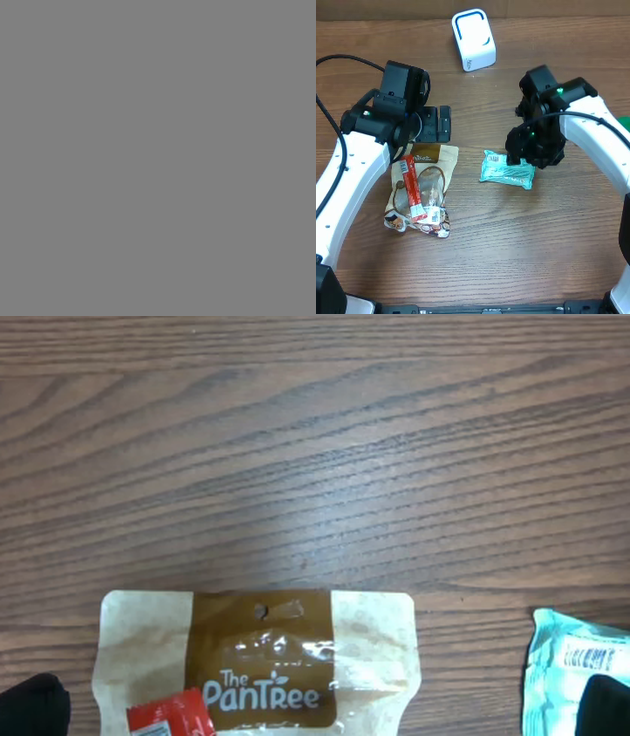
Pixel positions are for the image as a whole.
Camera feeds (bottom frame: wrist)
Along the camera's viewing axis, the brown pouch @ (258, 664) is 0.23 meters out.
Compared with the fingertips, the brown pouch @ (258, 664) sits off to the side by 0.03 meters to the left.
